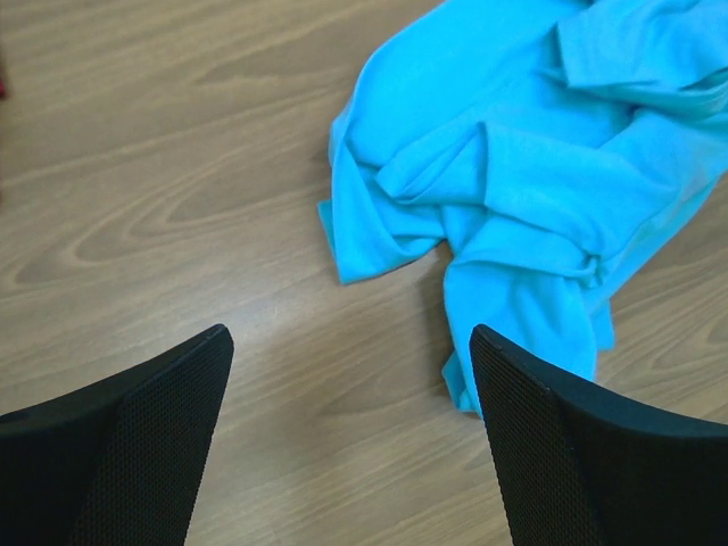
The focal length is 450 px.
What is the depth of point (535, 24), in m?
0.301
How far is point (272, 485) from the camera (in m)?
0.261
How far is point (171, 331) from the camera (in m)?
0.263
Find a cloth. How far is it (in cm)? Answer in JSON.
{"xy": [610, 130], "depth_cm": 29.2}
